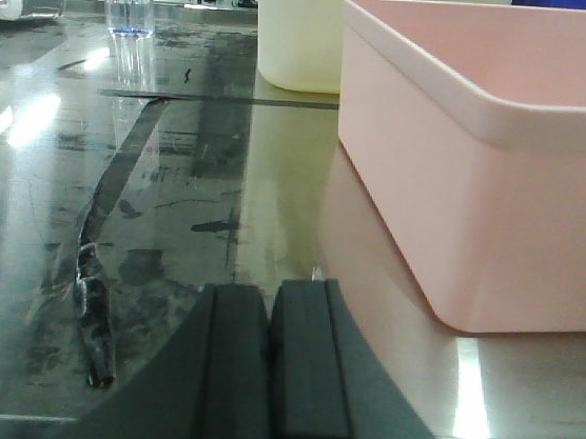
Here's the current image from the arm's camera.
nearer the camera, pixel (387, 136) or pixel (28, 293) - pixel (28, 293)
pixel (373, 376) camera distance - 8.2 cm
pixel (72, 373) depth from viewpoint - 18.7 cm
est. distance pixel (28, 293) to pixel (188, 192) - 11.3 cm
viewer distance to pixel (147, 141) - 36.9 cm
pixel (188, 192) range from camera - 31.0 cm
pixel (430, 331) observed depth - 22.7 cm
